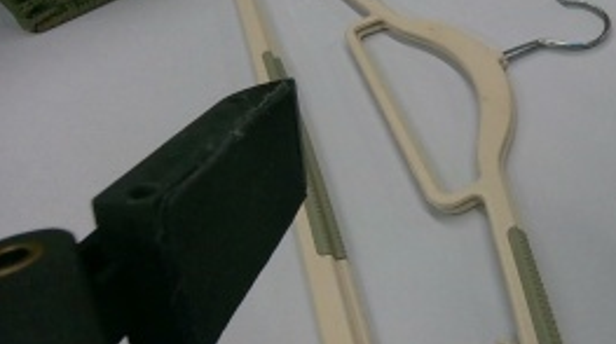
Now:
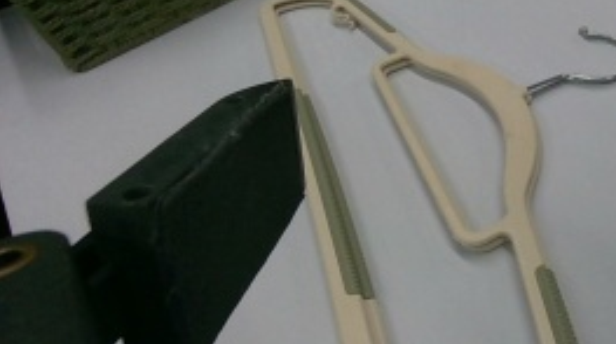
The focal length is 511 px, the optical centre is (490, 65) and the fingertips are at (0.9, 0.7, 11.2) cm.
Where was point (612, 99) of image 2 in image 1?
[588, 65]
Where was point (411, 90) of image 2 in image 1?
[385, 53]
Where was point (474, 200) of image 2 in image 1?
[447, 162]
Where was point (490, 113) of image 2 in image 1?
[465, 77]
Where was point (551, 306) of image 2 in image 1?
[523, 266]
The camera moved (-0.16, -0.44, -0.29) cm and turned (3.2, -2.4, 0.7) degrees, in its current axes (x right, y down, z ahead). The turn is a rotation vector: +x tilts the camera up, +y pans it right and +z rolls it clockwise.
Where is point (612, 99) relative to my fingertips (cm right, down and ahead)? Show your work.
Match in image 1: (588, 65)
Lens distortion: small
Without the rotation = (588, 65) rotated by (-3.2, 2.4, -0.7) degrees = (611, 92)
Parallax in y = 92 - 99 = -7 px, too small to triangulate
Depth ≈ 29.6 cm
Right of the camera = (x - centre x) * depth / focal length = (612 - 490) * 29.6 / 511 = 7.1 cm
Down from the camera = (y - centre y) * depth / focal length = (99 - 65) * 29.6 / 511 = 2.0 cm
Offset = (right, down, depth) - fingertips = (7.1, 2.0, 29.6) - (0.9, 0.7, 11.2) = (6.2, 1.3, 18.4) cm
Between the fingers? no
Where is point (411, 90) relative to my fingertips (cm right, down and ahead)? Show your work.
Match in image 1: (385, 53)
Lens distortion: small
Without the rotation = (385, 53) rotated by (-3.2, 2.4, -0.7) degrees = (407, 83)
Parallax in y = 83 - 90 = -7 px, too small to triangulate
Depth ≈ 32.4 cm
Right of the camera = (x - centre x) * depth / focal length = (411 - 490) * 32.4 / 511 = -5.0 cm
Down from the camera = (y - centre y) * depth / focal length = (90 - 65) * 32.4 / 511 = 1.6 cm
Offset = (right, down, depth) - fingertips = (-5.0, 1.6, 32.4) - (0.9, 0.7, 11.2) = (-5.9, 0.9, 21.2) cm
Between the fingers? no
